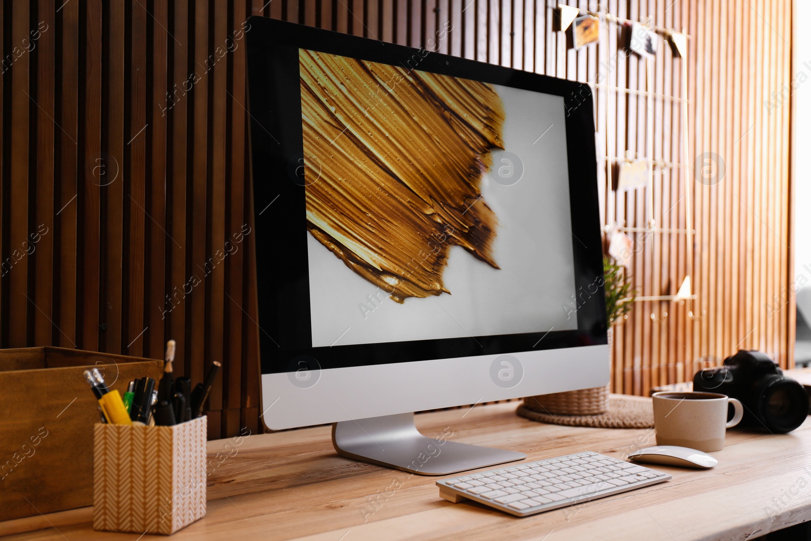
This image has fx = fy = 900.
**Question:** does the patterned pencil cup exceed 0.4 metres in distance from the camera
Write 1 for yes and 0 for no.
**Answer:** 1

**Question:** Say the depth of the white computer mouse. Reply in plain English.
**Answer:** The camera sees the white computer mouse at a depth of 1.027 metres.

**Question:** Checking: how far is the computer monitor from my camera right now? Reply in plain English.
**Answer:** In camera coordinates, the computer monitor has a depth of 1.065 metres.

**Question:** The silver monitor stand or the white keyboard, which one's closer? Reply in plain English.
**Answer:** Measured from the camera, the closer of the white keyboard and the silver monitor stand is the white keyboard.

